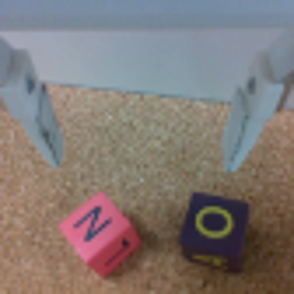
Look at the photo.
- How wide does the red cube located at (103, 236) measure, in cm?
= 3.3
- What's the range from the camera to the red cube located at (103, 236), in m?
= 0.222
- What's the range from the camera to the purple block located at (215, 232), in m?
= 0.212
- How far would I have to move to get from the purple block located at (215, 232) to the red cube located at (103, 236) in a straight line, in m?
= 0.067
